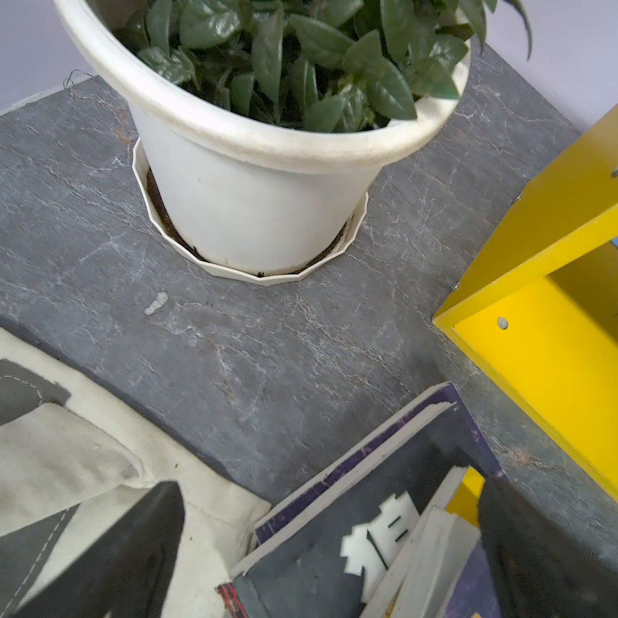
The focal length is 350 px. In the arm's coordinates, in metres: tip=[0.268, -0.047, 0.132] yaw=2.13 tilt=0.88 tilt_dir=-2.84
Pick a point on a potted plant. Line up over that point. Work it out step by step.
Potted plant: at (278, 95)
Going straight down, the gripper lands at: (258, 476)
Offset right in the picture ≈ -0.019 m (measured in the arm's xy plane; from this camera angle, the point appears right of the landing spot)
Offset up in the picture ≈ 0.120 m
Picture right, in the arm's axes = (cos(yaw), sin(yaw)) = (cos(2.13), sin(2.13)) = (-0.531, 0.848)
Picture up, in the arm's axes = (-sin(yaw), cos(yaw)) = (-0.848, -0.531)
Move = offset right × picture right + offset up × picture up = -0.019 × (-0.531, 0.848) + 0.120 × (-0.848, -0.531) = (-0.092, -0.080) m
Target = tip + move = (0.268, -0.047) + (-0.092, -0.080) = (0.176, -0.127) m
Length of the move = √((-0.092)² + (-0.080)²) = 0.122 m
Lined up to begin with (within 0.02 m)? 0.122 ≥ 0.02, so no
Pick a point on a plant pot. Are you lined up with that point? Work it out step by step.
Plant pot: at (261, 187)
Going straight down, the gripper lands at: (258, 476)
Offset right in the picture ≈ -0.019 m
Offset up in the picture ≈ 0.109 m
Picture right, in the arm's axes = (cos(yaw), sin(yaw)) = (cos(2.13), sin(2.13)) = (-0.531, 0.848)
Picture up, in the arm's axes = (-sin(yaw), cos(yaw)) = (-0.848, -0.531)
Move = offset right × picture right + offset up × picture up = -0.019 × (-0.531, 0.848) + 0.109 × (-0.848, -0.531) = (-0.082, -0.074) m
Target = tip + move = (0.268, -0.047) + (-0.082, -0.074) = (0.186, -0.121) m
Length of the move = √((-0.082)² + (-0.074)²) = 0.110 m
Lined up (within 0.02 m)? 0.110 ≥ 0.02, so no
